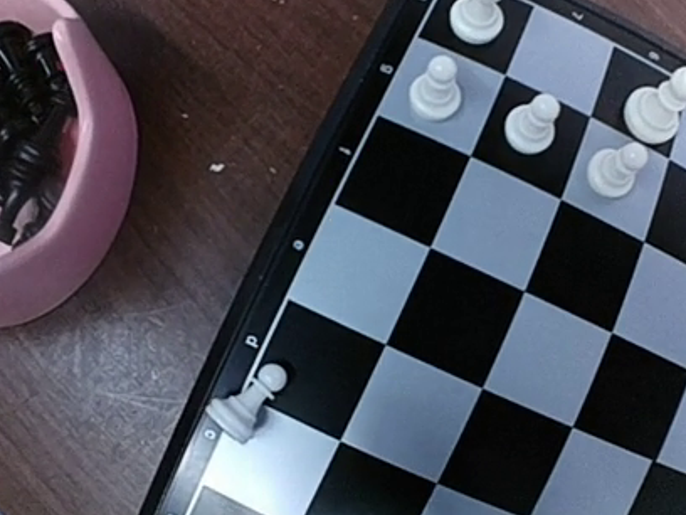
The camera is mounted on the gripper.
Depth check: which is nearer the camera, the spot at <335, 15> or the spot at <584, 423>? spot at <584, 423>
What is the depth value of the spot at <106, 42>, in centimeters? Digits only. 20.2
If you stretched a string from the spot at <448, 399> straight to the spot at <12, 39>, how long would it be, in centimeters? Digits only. 19.9
